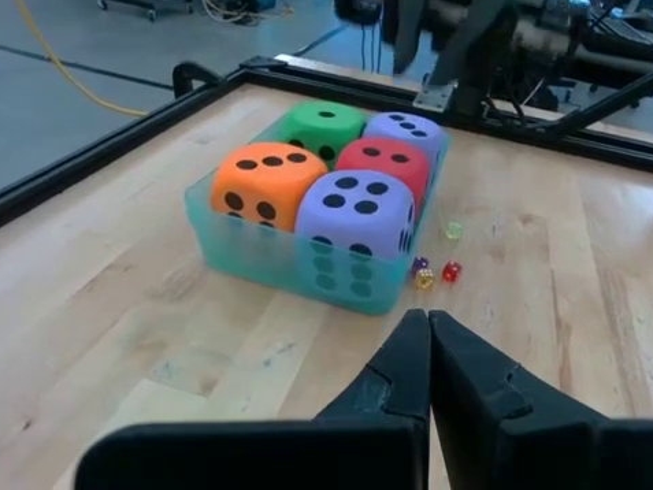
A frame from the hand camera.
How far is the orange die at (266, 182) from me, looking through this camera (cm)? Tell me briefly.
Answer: It's 34.5 cm away.
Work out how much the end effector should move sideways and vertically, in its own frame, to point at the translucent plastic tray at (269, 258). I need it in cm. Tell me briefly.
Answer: It's 10.2 cm left and 7.0 cm down.
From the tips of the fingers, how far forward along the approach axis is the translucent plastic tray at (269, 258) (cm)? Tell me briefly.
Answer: Something like 22.7 cm.
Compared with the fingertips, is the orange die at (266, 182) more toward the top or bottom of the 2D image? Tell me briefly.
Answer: The orange die at (266, 182) is nearer the top of the 2D image than the fingertips.
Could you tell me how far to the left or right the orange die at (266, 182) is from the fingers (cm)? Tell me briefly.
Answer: About 10.4 cm left, I think.
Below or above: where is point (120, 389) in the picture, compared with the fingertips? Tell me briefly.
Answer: In the picture, point (120, 389) is below the fingertips.
